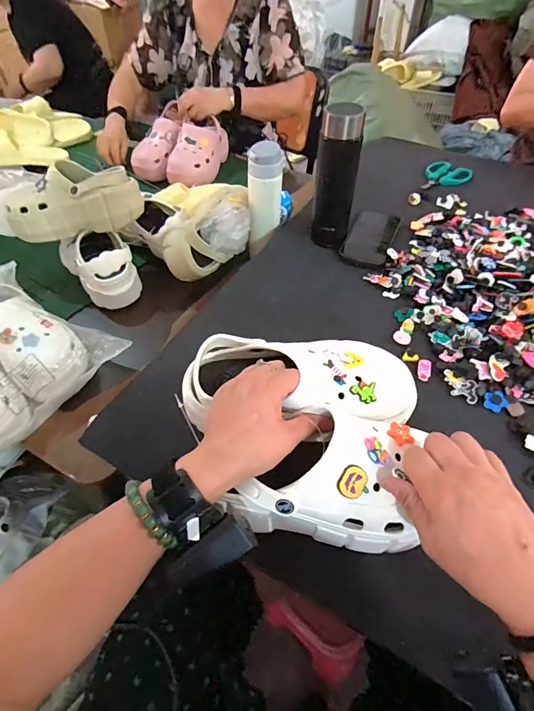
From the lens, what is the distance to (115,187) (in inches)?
26.29

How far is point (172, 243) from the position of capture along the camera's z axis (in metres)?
0.711

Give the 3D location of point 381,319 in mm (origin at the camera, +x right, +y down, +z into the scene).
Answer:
(171, -54, 582)

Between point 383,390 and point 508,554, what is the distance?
172 millimetres

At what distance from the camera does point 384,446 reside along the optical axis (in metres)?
0.345

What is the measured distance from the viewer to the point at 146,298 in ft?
2.514

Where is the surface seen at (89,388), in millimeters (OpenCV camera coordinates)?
(-283, 53, 606)

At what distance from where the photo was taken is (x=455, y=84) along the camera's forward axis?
6.800ft

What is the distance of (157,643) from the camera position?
0.444 m

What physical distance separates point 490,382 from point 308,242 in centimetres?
37.0

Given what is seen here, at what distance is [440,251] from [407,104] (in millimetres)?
1860

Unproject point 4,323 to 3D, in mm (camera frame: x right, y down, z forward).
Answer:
(-398, -48, 577)

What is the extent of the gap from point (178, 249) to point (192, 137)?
49.8cm

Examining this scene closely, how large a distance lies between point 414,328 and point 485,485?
306 millimetres

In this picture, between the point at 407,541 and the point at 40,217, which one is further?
the point at 40,217

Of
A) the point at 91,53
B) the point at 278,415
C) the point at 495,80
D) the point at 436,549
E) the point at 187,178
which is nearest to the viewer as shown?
the point at 436,549

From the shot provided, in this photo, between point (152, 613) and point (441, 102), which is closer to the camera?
point (152, 613)

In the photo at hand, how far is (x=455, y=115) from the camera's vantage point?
215.7cm

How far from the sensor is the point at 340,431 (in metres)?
0.335

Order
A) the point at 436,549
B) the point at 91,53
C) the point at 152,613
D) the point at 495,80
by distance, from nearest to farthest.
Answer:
the point at 436,549
the point at 152,613
the point at 91,53
the point at 495,80

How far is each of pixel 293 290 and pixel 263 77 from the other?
850 mm

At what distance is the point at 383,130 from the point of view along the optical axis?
6.605ft

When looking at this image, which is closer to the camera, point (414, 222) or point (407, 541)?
point (407, 541)
